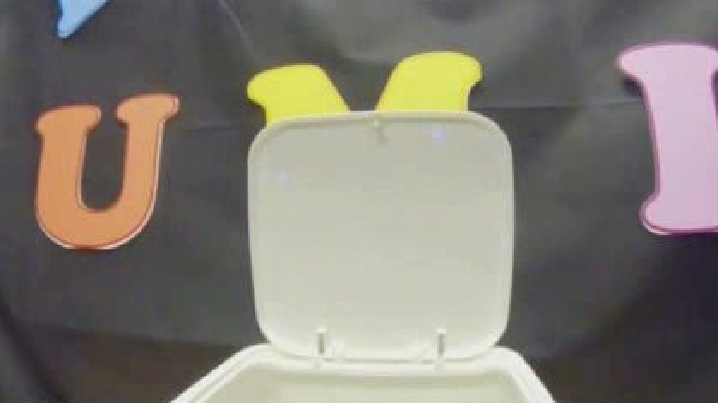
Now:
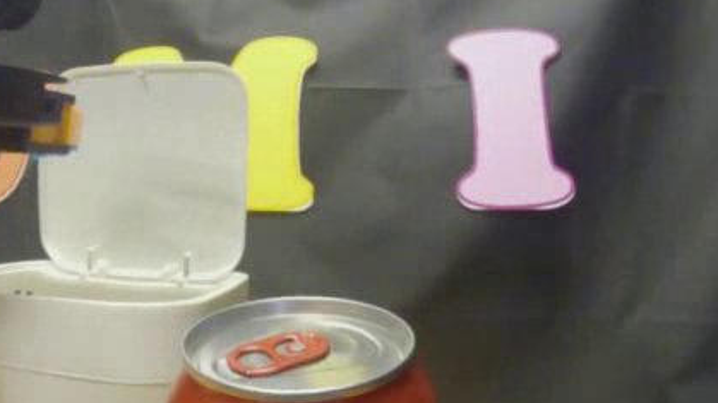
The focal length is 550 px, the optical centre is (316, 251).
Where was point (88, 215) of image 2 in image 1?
[315, 289]
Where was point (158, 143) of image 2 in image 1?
[402, 204]
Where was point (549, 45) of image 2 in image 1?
[715, 58]
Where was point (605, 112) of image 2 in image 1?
out of view
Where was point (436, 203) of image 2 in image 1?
[619, 227]
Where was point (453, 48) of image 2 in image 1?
[623, 63]
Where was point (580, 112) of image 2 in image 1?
out of view
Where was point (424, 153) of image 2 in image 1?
[602, 175]
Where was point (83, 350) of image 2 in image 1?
out of view
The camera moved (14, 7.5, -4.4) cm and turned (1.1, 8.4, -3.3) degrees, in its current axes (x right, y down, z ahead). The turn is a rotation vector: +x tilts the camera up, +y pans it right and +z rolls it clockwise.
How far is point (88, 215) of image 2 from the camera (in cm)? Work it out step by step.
Match in image 1: (315, 289)
Lens distortion: too large to triangulate
Depth: about 46.3 cm
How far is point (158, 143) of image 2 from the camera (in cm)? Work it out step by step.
Match in image 1: (402, 204)
Lens distortion: too large to triangulate
Depth: about 44.5 cm
